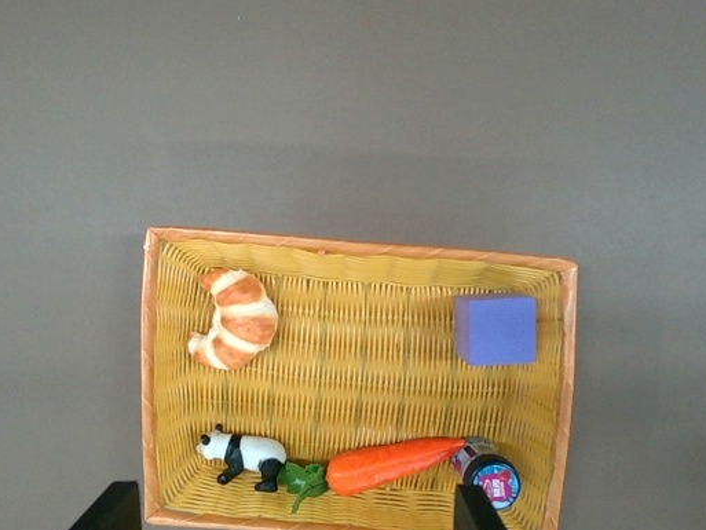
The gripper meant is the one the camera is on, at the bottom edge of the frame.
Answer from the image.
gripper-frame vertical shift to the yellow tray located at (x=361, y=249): 9cm up
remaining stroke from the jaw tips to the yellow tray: 33cm
